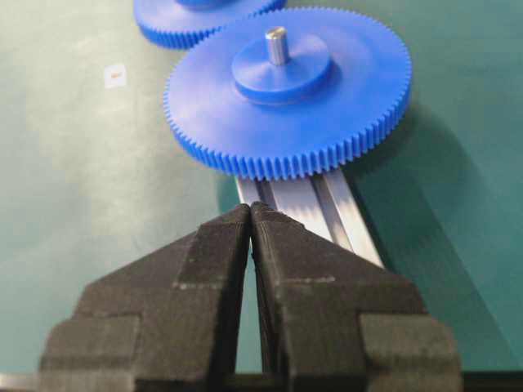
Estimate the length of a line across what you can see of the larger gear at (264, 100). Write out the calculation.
True size ≈ 14.5 cm
Endpoints: (170, 126), (409, 61)
Apparent size = √((409 − 170)² + (126 − 61)²) = 248 px
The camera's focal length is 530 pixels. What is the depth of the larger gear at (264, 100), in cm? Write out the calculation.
Depth = focal length × true size / apparent size = 530 × 14.5 / 248 = 31.0 cm
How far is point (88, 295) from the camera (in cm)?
8.1
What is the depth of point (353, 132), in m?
0.280
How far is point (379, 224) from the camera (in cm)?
30.2
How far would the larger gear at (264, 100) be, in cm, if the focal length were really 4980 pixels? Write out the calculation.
Depth = focal length × true size / apparent size = 4980 × 14.5 / 248 = 291.2 cm
